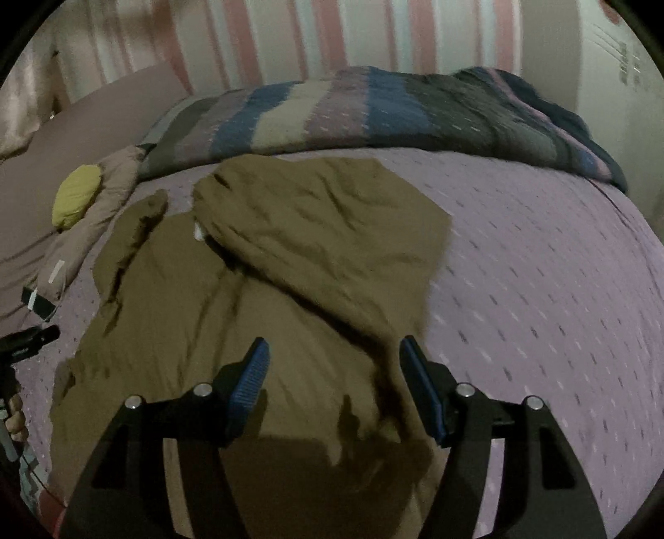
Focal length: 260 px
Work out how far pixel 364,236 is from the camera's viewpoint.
0.275 m
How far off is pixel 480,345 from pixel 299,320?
0.207 m
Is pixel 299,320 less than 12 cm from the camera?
nope
